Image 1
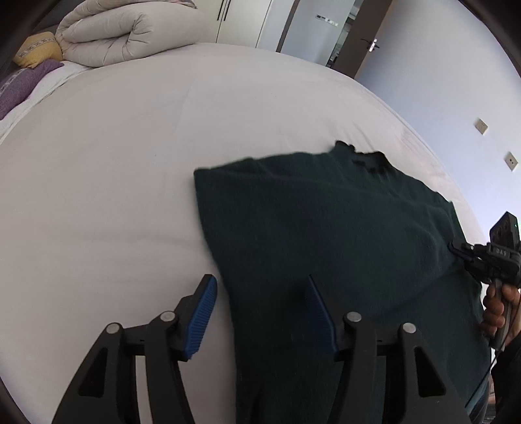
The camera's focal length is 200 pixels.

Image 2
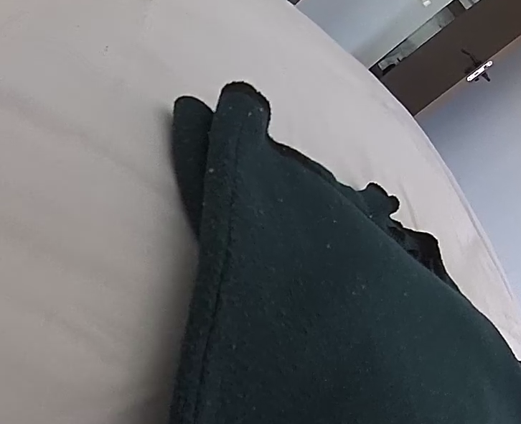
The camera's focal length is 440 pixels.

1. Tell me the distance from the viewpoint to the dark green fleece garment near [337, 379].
5.5 inches
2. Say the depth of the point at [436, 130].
72.5 inches
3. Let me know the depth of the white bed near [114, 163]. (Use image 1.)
5.4 inches
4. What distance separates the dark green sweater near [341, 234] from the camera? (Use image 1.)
5.3 inches
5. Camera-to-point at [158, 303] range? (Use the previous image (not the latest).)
3.7 inches
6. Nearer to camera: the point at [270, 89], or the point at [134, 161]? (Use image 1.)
the point at [134, 161]
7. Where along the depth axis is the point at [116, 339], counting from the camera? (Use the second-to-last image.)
2.0 inches
